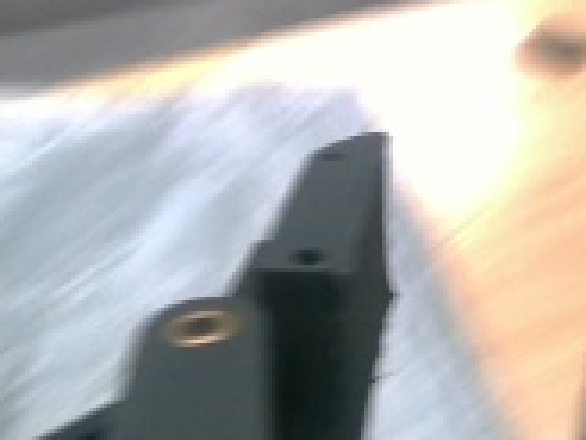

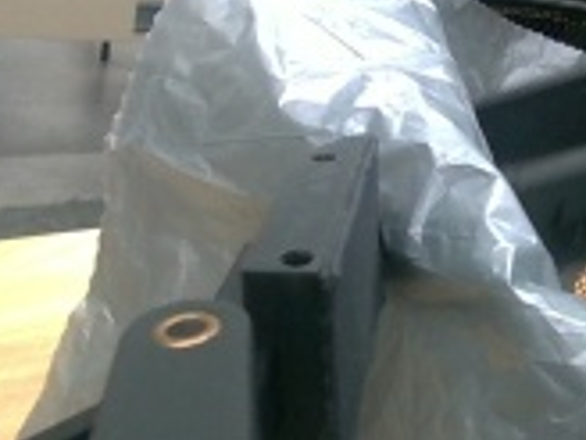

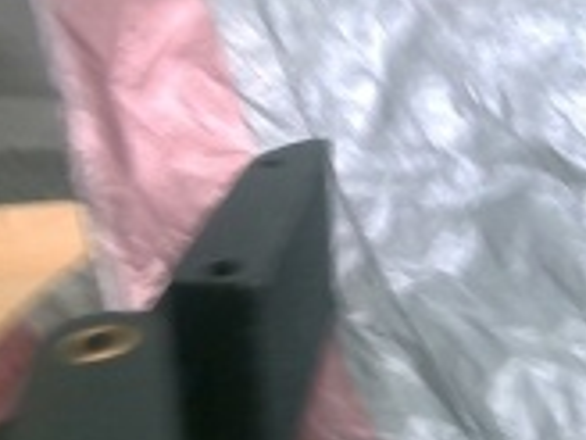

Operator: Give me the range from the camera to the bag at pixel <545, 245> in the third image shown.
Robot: 0.127 metres.
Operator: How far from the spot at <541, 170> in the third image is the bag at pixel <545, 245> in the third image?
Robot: 0.025 metres.
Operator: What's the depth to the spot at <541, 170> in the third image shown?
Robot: 0.147 metres.
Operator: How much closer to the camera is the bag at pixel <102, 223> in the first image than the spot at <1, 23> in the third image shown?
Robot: 1.592 metres.
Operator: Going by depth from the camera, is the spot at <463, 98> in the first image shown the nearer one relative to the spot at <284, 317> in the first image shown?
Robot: No.
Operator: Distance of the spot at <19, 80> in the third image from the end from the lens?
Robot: 1.510 metres.
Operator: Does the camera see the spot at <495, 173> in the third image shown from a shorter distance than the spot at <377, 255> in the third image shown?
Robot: No.
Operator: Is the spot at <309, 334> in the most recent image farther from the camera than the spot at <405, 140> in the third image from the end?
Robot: No.
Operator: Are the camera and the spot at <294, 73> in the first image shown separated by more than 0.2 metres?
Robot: Yes.
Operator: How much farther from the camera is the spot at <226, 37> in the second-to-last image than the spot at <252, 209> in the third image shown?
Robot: 0.070 metres.
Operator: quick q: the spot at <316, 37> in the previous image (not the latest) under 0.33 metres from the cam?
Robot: Yes.
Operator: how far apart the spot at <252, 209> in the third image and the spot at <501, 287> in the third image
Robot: 0.046 metres.
